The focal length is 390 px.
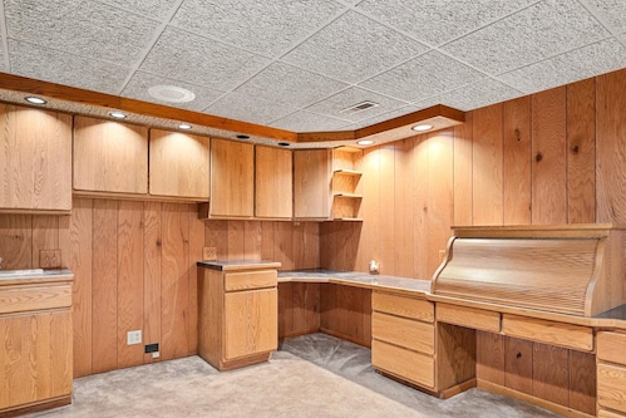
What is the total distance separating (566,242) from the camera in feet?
8.27

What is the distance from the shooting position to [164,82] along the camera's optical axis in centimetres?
278

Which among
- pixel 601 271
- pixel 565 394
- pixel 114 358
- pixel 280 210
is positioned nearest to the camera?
pixel 601 271

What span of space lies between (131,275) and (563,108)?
3.84 metres

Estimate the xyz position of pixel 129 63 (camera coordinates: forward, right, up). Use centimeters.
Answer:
(247, -115, 91)

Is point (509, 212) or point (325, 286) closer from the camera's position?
point (509, 212)

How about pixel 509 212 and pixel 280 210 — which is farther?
pixel 280 210

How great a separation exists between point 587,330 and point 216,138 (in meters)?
3.33

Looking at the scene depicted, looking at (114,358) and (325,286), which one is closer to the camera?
(114,358)

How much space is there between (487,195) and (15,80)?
3619mm

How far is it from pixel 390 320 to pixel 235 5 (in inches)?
101

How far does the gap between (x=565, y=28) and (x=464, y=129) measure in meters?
1.43

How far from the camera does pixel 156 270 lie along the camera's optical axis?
3.76m

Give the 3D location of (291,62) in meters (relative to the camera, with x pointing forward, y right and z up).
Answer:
(2.46, -0.13, 0.90)

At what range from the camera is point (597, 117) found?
2.70m

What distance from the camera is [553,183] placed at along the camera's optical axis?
2.90 m

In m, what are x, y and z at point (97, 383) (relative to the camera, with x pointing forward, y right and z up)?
(3.15, -1.82, -1.47)

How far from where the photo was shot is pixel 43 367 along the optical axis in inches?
103

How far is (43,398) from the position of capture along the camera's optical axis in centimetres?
259

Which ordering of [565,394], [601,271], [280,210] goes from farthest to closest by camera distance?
1. [280,210]
2. [565,394]
3. [601,271]

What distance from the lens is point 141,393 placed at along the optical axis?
9.70 feet

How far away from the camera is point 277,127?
394cm

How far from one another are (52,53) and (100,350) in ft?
8.12
